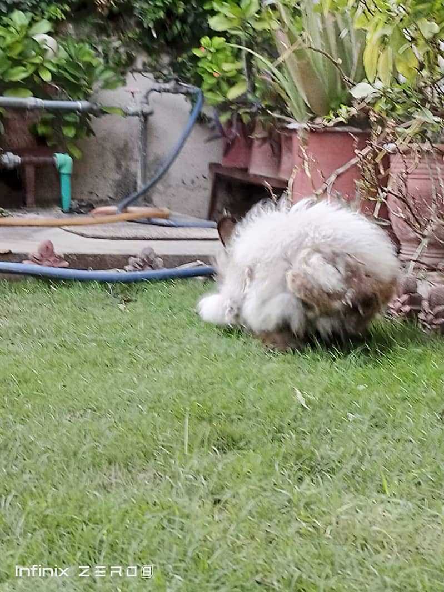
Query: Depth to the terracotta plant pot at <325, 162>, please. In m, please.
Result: 2.40 meters
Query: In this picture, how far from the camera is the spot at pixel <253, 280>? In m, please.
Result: 1.88 meters
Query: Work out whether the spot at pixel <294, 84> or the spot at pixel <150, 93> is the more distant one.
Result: The spot at pixel <150, 93>
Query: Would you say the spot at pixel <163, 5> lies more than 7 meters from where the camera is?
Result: No
